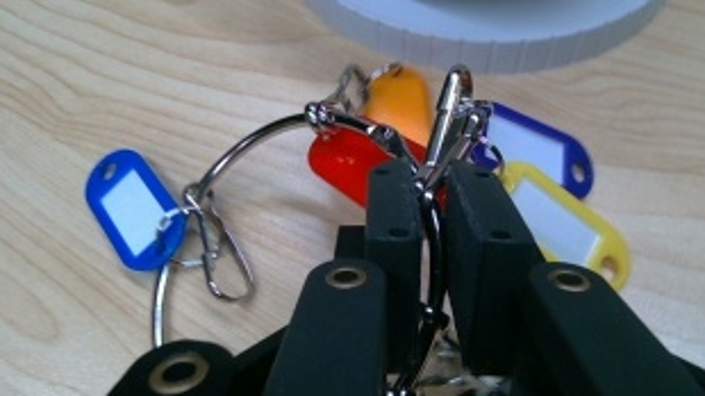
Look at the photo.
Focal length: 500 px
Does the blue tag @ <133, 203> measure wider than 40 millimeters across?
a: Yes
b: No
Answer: b
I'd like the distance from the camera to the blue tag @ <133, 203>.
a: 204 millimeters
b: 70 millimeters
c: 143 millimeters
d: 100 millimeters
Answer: c
